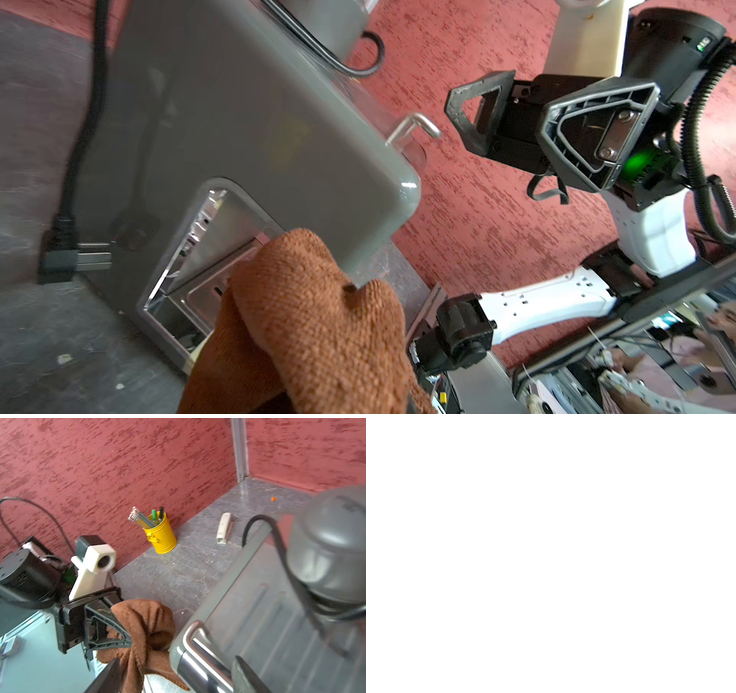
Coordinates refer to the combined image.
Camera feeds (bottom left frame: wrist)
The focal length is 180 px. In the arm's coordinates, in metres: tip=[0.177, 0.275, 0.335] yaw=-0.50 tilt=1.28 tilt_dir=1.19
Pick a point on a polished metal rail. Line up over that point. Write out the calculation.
Polished metal rail: at (205, 660)
Where the gripper would land: (197, 692)
Gap right in the image ≈ 0.011 m
Gap up in the image ≈ 0.015 m
Image right, in the arm's axes = (cos(yaw), sin(yaw)) = (cos(-0.50), sin(-0.50)) = (0.878, -0.479)
Image up, in the arm's axes = (-sin(yaw), cos(yaw)) = (0.479, 0.878)
Move = gap right × image right + gap up × image up = 0.011 × (0.878, -0.479) + 0.015 × (0.479, 0.878) = (0.017, 0.008) m
New position = tip + move = (0.177, 0.275) + (0.017, 0.008) = (0.194, 0.283) m
Length of the move = √(0.017² + 0.008²) = 0.019 m
Already lined up (within 0.02 m)? 0.019 < 0.02, so yes
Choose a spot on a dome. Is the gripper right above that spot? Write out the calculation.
Dome: at (360, 543)
Where the gripper would land: (197, 692)
Gap right in the image ≈ 0.117 m
Gap up in the image ≈ 0.053 m
Image right, in the arm's axes = (cos(yaw), sin(yaw)) = (cos(-0.50), sin(-0.50)) = (0.878, -0.479)
Image up, in the arm's axes = (-sin(yaw), cos(yaw)) = (0.479, 0.878)
Move = gap right × image right + gap up × image up = 0.117 × (0.878, -0.479) + 0.053 × (0.479, 0.878) = (0.128, -0.010) m
New position = tip + move = (0.177, 0.275) + (0.128, -0.010) = (0.305, 0.265) m
Length of the move = √(0.128² + (-0.010)²) = 0.128 m
Lined up (within 0.02 m)? 0.128 ≥ 0.02, so no
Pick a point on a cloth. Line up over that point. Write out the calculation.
Cloth: at (143, 633)
Where the gripper would land: (197, 692)
Gap right in the image ≈ -0.069 m
Gap up in the image ≈ 0.068 m
Image right, in the arm's axes = (cos(yaw), sin(yaw)) = (cos(-0.50), sin(-0.50)) = (0.878, -0.479)
Image up, in the arm's axes = (-sin(yaw), cos(yaw)) = (0.479, 0.878)
Move = gap right × image right + gap up × image up = -0.069 × (0.878, -0.479) + 0.068 × (0.479, 0.878) = (-0.028, 0.093) m
New position = tip + move = (0.177, 0.275) + (-0.028, 0.093) = (0.149, 0.368) m
Length of the move = √((-0.028)² + 0.093²) = 0.097 m
Already lined up (within 0.02 m)? 0.097 ≥ 0.02, so no
